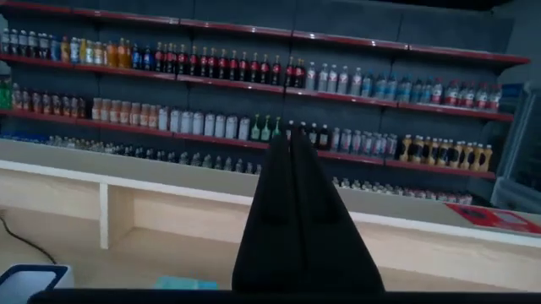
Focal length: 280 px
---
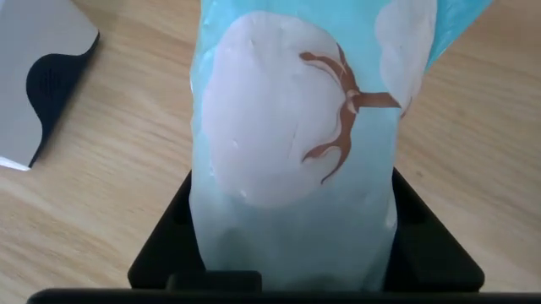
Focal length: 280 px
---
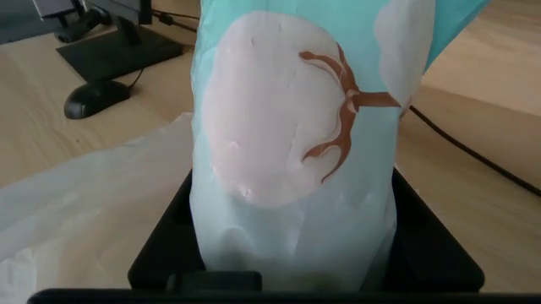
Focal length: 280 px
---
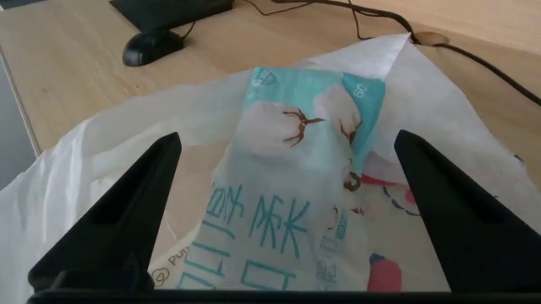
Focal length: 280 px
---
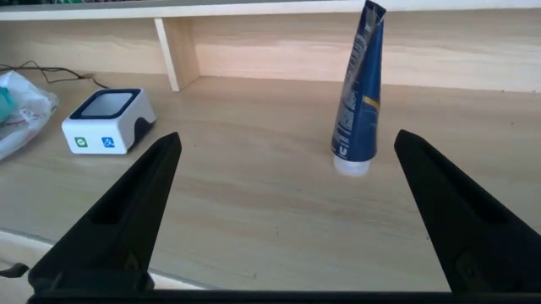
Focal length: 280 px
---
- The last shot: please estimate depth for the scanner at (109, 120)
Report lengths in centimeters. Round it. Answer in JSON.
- {"estimate_cm": 40}
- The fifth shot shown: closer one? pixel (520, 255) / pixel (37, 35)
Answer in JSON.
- {"estimate": "pixel (520, 255)"}
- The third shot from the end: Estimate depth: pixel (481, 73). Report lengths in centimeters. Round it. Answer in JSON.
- {"estimate_cm": 34}
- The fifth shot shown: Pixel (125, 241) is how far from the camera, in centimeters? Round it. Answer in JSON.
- {"estimate_cm": 7}
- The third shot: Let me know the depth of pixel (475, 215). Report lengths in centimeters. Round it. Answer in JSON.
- {"estimate_cm": 23}
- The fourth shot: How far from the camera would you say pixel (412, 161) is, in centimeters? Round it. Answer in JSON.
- {"estimate_cm": 11}
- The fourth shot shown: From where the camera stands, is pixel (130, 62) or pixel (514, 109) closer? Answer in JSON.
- {"estimate": "pixel (514, 109)"}
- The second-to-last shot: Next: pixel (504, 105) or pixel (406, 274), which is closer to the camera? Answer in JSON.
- {"estimate": "pixel (406, 274)"}
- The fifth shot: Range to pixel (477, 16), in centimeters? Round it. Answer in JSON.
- {"estimate_cm": 46}
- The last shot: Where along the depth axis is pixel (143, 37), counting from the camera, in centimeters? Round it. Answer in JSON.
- {"estimate_cm": 67}
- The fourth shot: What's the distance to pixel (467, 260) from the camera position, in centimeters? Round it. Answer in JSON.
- {"estimate_cm": 8}
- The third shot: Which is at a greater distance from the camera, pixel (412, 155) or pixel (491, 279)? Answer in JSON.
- {"estimate": "pixel (412, 155)"}
